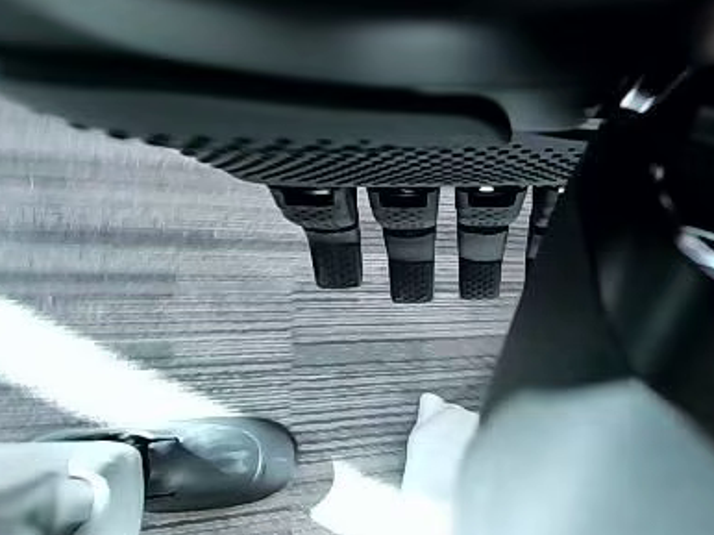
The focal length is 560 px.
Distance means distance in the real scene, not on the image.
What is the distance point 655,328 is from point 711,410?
1.2cm

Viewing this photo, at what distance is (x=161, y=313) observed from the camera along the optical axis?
1.871ft

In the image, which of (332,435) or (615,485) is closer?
(615,485)

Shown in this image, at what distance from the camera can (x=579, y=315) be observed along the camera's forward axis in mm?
68

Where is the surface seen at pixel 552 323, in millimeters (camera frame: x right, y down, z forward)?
(27, 8, 74)

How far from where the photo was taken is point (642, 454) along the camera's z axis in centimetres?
6.5

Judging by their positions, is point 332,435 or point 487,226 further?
point 332,435

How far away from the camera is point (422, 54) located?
0.060m

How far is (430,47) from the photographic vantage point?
59 millimetres

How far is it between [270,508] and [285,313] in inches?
6.83

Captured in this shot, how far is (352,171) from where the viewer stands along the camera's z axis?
0.095m

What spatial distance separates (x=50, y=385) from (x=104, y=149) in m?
0.223

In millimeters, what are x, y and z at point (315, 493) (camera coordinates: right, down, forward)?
(-34, 206, 543)

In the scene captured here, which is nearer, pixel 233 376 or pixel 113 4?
pixel 113 4

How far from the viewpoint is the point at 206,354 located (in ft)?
1.848

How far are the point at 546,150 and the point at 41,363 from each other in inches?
22.61

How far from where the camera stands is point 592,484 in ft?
0.233

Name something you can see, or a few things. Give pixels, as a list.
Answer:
- cushion (435, 463)
